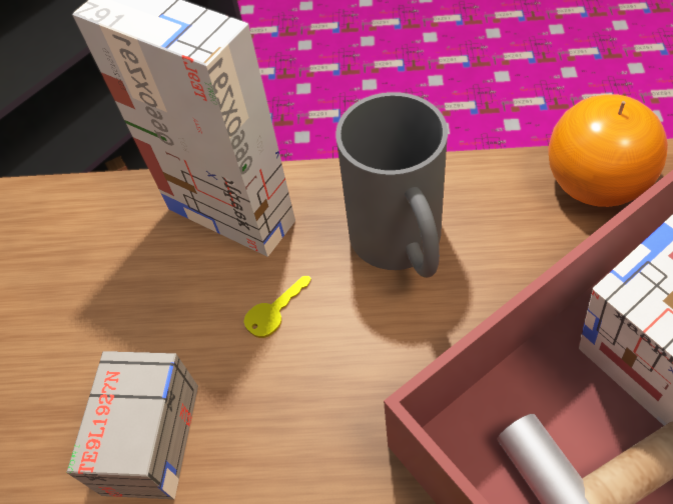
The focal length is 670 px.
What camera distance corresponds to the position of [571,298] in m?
0.439

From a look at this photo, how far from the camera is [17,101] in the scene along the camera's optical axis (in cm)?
99.4

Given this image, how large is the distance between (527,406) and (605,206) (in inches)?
6.34

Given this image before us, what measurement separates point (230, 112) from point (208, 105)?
0.042ft

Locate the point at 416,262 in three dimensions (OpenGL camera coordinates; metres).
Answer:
(0.053, -0.007, -0.445)

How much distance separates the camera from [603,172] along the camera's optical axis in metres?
0.443

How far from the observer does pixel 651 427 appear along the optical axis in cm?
39.7

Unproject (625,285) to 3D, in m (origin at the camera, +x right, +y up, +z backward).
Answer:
(0.149, -0.017, -0.342)

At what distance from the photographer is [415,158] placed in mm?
470

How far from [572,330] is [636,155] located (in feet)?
0.404

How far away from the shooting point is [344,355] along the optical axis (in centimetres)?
44.6

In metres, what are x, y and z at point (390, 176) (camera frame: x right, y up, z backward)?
(0.031, 0.044, -0.393)

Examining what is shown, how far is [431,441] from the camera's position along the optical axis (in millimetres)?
333

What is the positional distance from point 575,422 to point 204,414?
230 mm

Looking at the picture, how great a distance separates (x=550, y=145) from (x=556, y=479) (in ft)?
0.769

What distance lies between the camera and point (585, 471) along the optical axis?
0.387 meters

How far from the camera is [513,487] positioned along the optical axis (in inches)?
15.19
